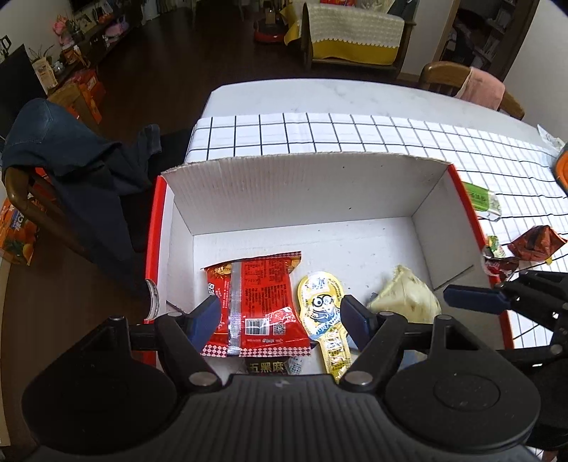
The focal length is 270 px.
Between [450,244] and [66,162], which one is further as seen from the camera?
[66,162]

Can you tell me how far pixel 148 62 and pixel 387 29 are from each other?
2065 mm

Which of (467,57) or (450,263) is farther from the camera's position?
(467,57)

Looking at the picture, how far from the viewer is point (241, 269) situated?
9.57 inches

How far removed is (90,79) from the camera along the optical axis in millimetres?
1400

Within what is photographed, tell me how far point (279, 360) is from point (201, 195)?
0.522 ft

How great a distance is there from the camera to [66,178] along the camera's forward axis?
474 millimetres

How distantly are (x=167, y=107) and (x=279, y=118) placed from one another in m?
1.51

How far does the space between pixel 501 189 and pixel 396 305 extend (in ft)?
1.18

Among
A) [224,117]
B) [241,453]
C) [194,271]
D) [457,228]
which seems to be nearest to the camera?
[241,453]

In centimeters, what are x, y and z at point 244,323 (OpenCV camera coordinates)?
(-2.9, 6.9, 20.6)

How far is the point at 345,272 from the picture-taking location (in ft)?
0.92

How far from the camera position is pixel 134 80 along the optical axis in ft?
5.64

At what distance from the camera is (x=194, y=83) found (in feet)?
5.38

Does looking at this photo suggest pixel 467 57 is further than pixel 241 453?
Yes

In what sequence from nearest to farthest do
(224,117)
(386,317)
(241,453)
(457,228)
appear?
(241,453) → (386,317) → (457,228) → (224,117)

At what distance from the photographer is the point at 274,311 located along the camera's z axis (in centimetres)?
21.4

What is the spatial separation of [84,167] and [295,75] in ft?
5.39

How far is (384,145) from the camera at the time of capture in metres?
0.37

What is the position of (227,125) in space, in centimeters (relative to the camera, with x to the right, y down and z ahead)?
(-8.3, -17.3, 38.1)

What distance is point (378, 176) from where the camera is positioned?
0.24 meters

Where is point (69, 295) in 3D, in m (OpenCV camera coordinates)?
(-1.001, 0.277, 0.945)

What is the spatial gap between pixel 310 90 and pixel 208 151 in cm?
22.8
